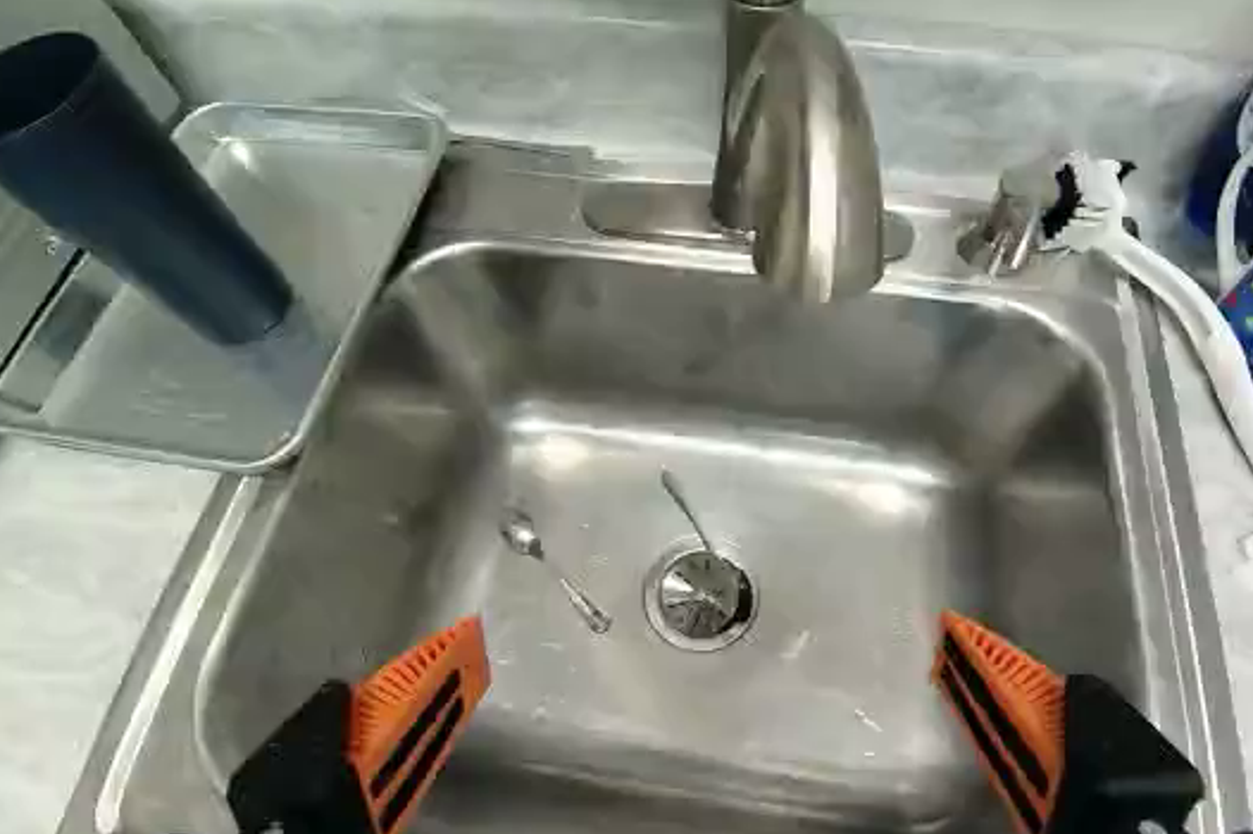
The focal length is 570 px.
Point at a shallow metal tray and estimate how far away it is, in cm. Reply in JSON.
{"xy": [375, 189], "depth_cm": 46.3}
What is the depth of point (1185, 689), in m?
0.321
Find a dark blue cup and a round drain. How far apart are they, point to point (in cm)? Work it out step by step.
Dark blue cup: pixel (122, 189), depth ≈ 29.5 cm
Round drain: pixel (699, 599), depth ≈ 56.1 cm
Offset across the image ≈ 40.7 cm
Depth offset = 56.1 − 29.5 = 26.6 cm
Total distance = √(offset across the image² + depth offset²) = √(40.7² + 26.6²) = 48.6 cm
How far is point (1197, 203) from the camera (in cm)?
40.9
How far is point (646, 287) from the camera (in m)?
0.462
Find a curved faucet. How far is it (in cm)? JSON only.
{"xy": [815, 153], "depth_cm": 20.1}
